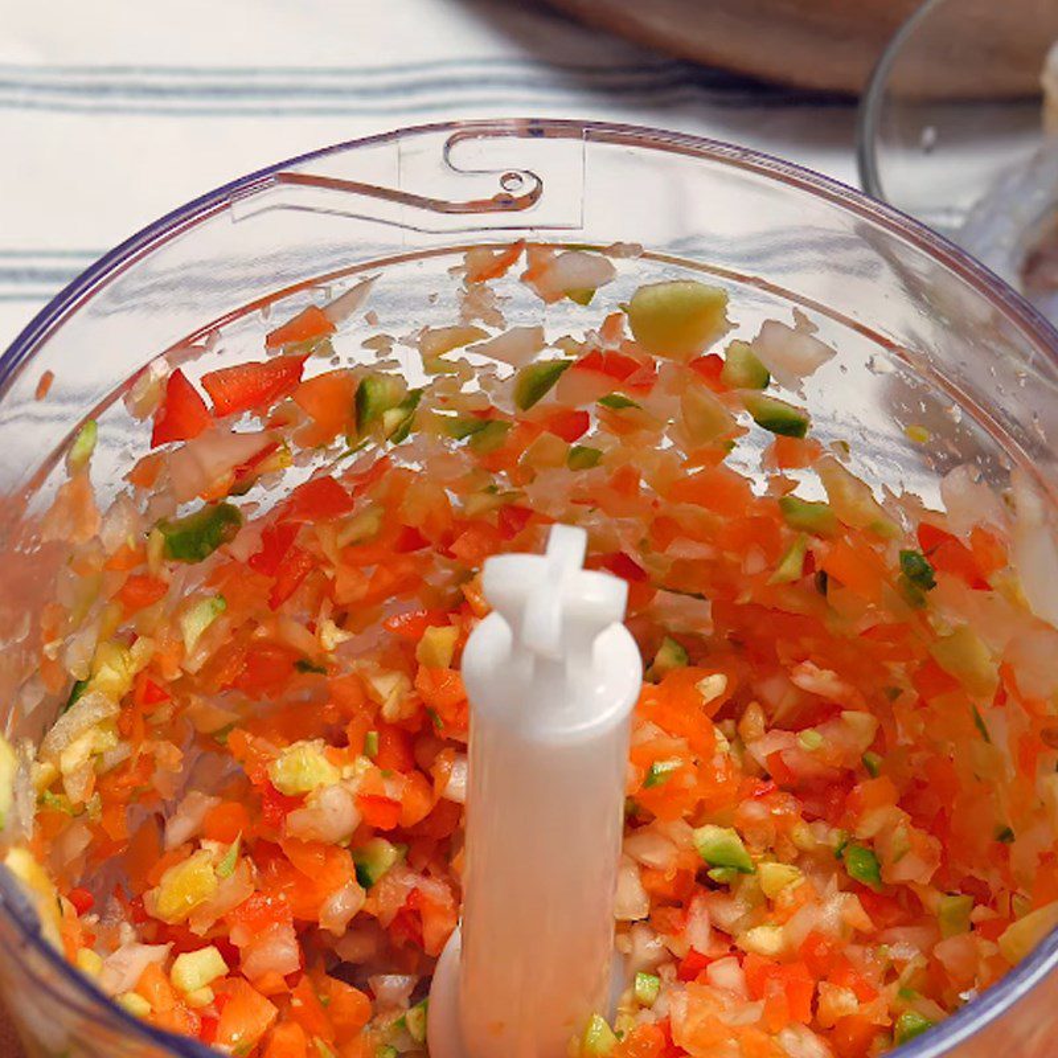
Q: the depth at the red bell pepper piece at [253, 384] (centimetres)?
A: 36.9 centimetres.
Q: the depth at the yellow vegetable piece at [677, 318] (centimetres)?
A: 37.2 centimetres.
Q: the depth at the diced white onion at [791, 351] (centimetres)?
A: 37.3 centimetres.
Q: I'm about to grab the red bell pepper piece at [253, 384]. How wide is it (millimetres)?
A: 7 millimetres.
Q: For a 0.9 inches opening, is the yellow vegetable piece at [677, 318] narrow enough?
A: Yes.
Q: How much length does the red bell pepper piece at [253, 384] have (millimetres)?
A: 14 millimetres.
